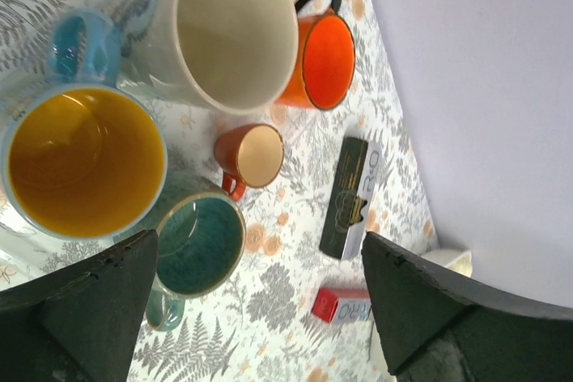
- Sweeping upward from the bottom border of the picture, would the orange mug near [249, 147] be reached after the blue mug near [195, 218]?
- yes
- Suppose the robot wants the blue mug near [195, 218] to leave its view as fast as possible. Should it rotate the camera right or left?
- right
